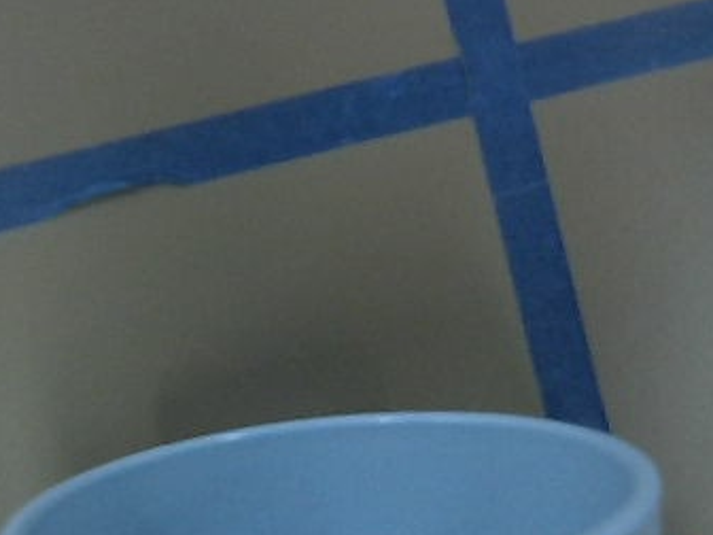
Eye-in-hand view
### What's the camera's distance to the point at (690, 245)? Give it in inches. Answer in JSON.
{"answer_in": 7}

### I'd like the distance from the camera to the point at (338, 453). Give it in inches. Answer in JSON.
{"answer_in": 6}

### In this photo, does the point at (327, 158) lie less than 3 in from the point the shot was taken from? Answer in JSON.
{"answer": false}

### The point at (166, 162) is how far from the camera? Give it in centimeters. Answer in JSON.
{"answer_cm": 16}

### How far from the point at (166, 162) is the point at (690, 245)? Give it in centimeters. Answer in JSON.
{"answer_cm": 9}

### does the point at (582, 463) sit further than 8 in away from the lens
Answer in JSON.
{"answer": false}

